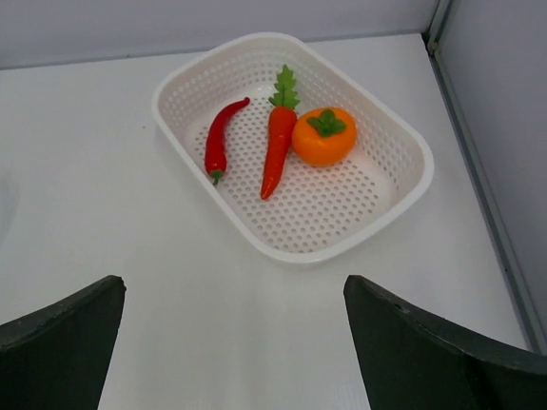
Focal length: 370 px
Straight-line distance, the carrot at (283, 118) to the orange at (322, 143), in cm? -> I get 7.5 centimeters.
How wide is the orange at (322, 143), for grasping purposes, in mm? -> Something like 82 millimeters.
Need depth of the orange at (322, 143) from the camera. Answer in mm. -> Depth: 477 millimeters.
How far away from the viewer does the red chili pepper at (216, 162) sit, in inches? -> Somewhere near 20.1 inches.
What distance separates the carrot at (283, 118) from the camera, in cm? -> About 51.8 centimeters.
